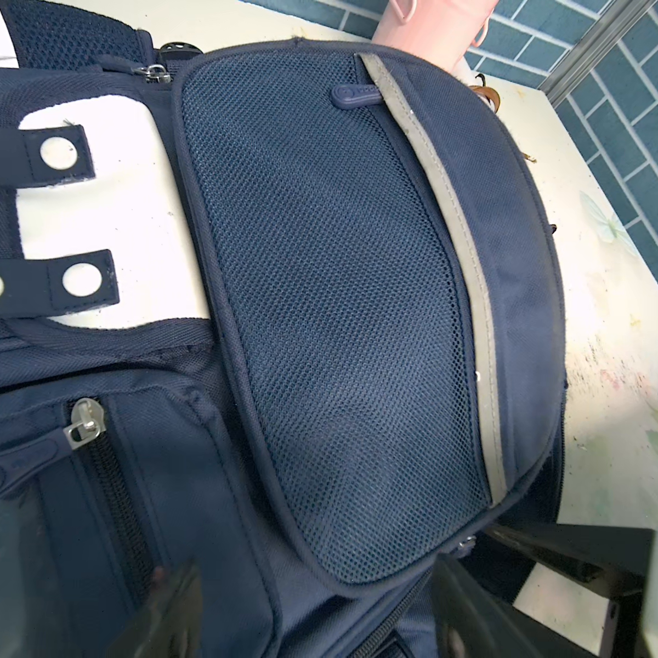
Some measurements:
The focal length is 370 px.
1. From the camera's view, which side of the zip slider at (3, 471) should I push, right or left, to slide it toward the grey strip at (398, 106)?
left
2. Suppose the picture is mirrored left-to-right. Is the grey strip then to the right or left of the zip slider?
left
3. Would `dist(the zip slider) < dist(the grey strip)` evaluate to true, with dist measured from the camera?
yes
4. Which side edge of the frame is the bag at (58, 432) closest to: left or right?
left
